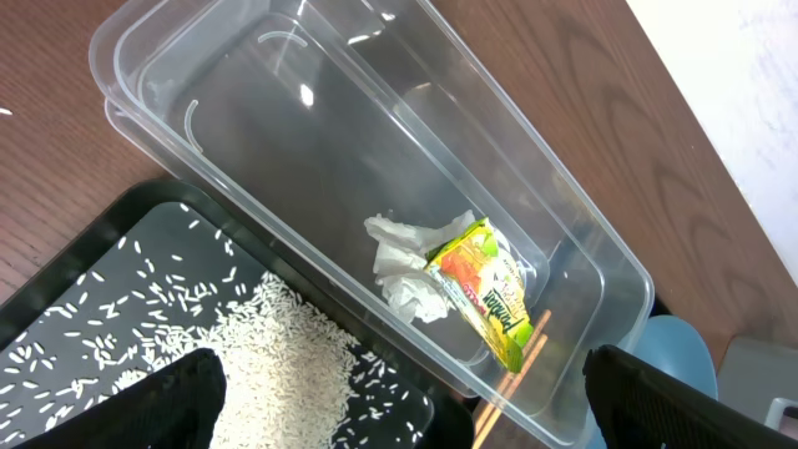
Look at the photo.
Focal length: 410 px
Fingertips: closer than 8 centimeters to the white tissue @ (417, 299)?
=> no
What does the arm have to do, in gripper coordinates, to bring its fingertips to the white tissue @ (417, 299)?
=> right: 1.0 centimeters, down: 8.8 centimeters, forward: 14.6 centimeters
